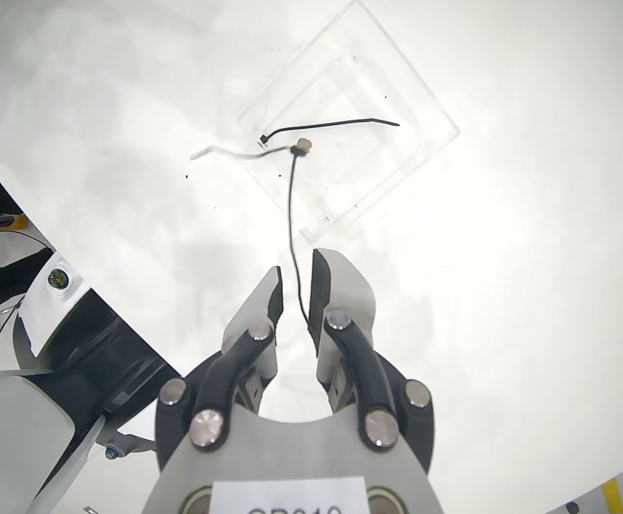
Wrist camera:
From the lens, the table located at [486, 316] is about 20.8 cm away.
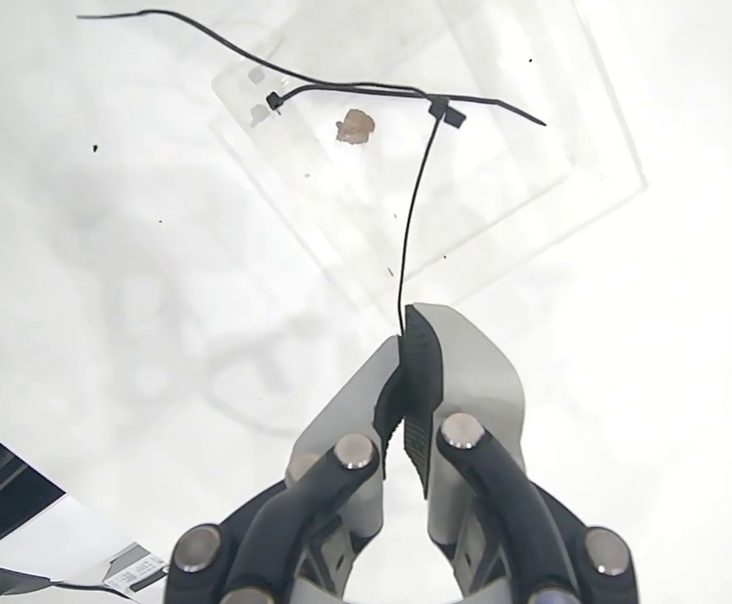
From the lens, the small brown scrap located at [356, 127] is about 15.7 cm away.
